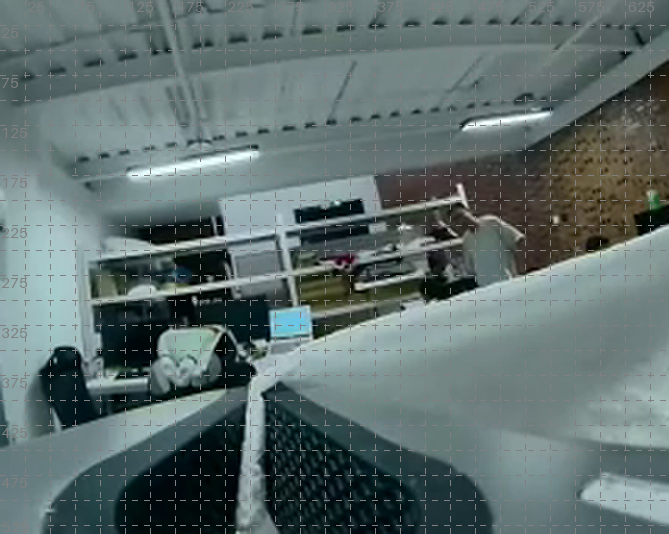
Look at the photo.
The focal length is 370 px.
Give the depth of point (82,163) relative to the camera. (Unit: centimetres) 305
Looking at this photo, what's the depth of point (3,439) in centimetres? 104
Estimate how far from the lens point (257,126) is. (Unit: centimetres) 337
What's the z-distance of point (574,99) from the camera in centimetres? 389
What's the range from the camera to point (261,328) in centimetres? 296
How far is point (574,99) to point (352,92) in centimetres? 279
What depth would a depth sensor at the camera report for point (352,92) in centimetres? 313
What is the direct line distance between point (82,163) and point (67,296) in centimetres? 140
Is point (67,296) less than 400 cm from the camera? Yes
